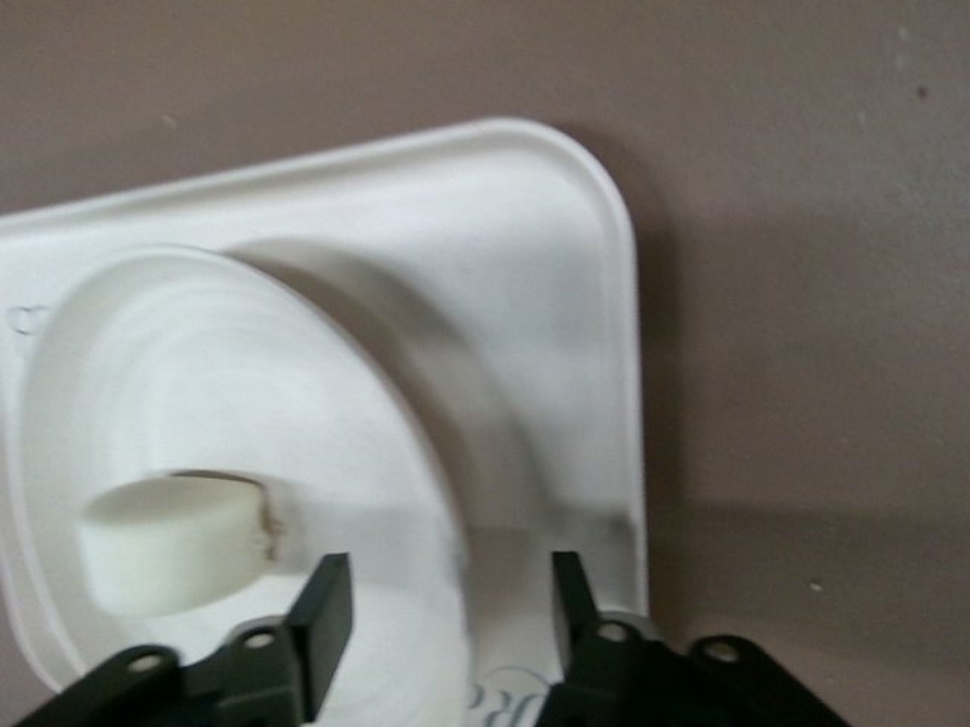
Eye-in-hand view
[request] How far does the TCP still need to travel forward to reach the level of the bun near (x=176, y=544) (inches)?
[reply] Around 0.6 in forward.
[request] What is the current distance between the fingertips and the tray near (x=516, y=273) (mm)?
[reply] 87 mm from the fingertips.
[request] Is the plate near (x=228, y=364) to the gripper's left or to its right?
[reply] Looks like left.
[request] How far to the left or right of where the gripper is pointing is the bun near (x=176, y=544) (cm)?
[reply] That's 8.5 cm left.
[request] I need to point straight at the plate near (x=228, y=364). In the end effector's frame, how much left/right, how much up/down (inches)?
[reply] It's 3.1 in left and 2.2 in up.
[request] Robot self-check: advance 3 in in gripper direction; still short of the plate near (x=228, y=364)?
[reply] no
